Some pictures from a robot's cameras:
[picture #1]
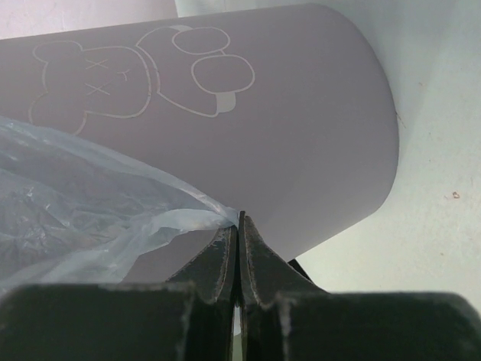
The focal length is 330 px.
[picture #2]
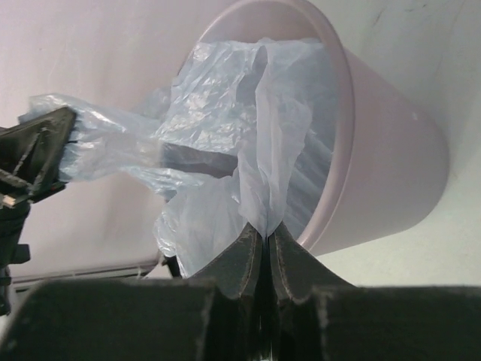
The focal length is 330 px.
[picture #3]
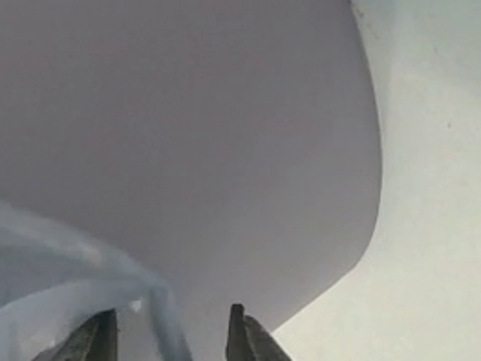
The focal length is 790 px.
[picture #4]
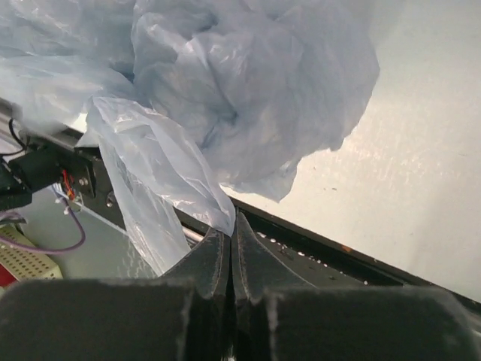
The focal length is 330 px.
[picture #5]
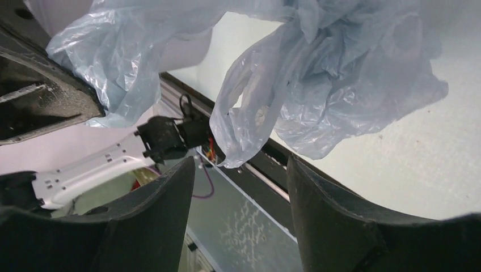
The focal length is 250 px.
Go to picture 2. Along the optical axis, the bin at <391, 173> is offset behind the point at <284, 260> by 17.0 centimetres.
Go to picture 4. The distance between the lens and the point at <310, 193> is 30.4 centimetres.
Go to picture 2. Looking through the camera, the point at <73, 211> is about 78.1 centimetres away.
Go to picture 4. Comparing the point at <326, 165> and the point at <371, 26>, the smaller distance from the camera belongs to the point at <371, 26>.
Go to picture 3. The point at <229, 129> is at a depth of 17.0 centimetres.
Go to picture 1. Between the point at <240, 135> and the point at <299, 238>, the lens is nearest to the point at <240, 135>.
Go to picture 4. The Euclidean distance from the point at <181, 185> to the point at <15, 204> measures 47.2 centimetres.
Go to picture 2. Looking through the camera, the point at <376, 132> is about 22.6 centimetres away.
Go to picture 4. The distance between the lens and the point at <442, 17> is 19.7 centimetres.
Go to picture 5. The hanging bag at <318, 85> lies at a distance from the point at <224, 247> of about 61.4 centimetres.
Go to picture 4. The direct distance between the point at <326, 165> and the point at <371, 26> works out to 11.2 centimetres.
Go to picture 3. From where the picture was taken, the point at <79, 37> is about 15.3 centimetres away.
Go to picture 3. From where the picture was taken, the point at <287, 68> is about 17.7 centimetres away.
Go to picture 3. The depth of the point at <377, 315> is 24.8 centimetres.
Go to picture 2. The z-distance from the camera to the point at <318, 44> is 21.1 centimetres.
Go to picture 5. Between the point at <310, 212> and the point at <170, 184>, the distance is 5.9 centimetres.
